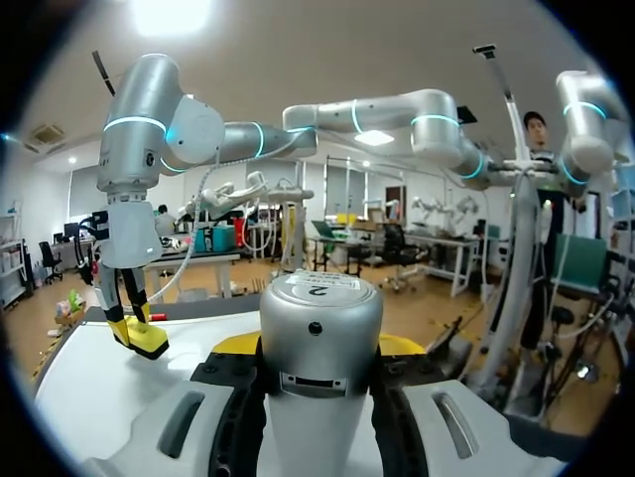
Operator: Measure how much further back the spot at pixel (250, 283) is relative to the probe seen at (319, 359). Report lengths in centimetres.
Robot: 267
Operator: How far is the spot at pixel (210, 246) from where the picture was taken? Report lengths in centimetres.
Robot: 124
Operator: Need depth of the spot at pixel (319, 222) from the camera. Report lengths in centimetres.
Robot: 242
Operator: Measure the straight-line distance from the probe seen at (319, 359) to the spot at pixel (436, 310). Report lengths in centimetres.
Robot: 242
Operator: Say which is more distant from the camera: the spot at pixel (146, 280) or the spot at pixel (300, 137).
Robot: spot at pixel (146, 280)
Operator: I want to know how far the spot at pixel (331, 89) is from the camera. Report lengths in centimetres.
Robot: 215
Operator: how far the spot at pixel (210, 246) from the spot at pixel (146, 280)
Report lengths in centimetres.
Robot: 260
